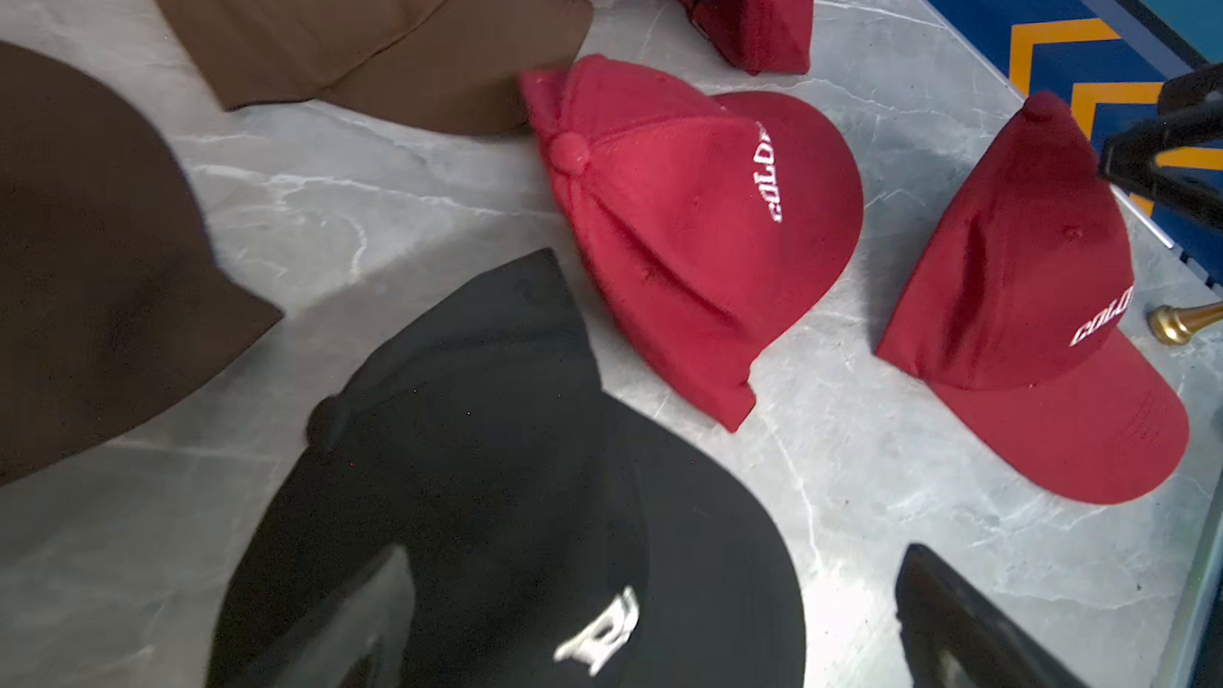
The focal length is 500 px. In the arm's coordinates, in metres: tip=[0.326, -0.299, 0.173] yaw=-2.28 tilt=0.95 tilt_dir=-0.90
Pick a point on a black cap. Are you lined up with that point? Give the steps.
Black cap: pixel (608, 615)
Going straight down, the gripper lands at: (597, 565)
Offset right in the image ≈ 0.006 m
Offset up in the image ≈ -0.015 m
Image right, in the arm's axes = (cos(yaw), sin(yaw)) = (cos(-2.28), sin(-2.28)) = (-0.651, -0.759)
Image up, in the arm's axes = (-sin(yaw), cos(yaw)) = (0.759, -0.651)
Move = offset right × image right + offset up × image up = 0.006 × (-0.651, -0.759) + (-0.015) × (0.759, -0.651) = (-0.015, 0.005) m
New position = tip + move = (0.326, -0.299) + (-0.015, 0.005) = (0.311, -0.294) m
Length of the move = √((-0.015)² + 0.005²) = 0.016 m
Lined up (within 0.02 m)? 0.016 < 0.02, so yes
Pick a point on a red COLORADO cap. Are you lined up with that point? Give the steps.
Red COLORADO cap: pixel (1003, 331)
Going straight down, the gripper lands at: (597, 565)
Offset right in the image ≈ 0.231 m
Offset up in the image ≈ 0.110 m
Image right, in the arm's axes = (cos(yaw), sin(yaw)) = (cos(-2.28), sin(-2.28)) = (-0.651, -0.759)
Image up, in the arm's axes = (-sin(yaw), cos(yaw)) = (0.759, -0.651)
Move = offset right × image right + offset up × image up = 0.231 × (-0.651, -0.759) + 0.110 × (0.759, -0.651) = (-0.067, -0.247) m
New position = tip + move = (0.326, -0.299) + (-0.067, -0.247) = (0.259, -0.546) m
Length of the move = √((-0.067)² + (-0.247)²) = 0.256 m
Lined up (within 0.02 m)? 0.256 ≥ 0.02, so no
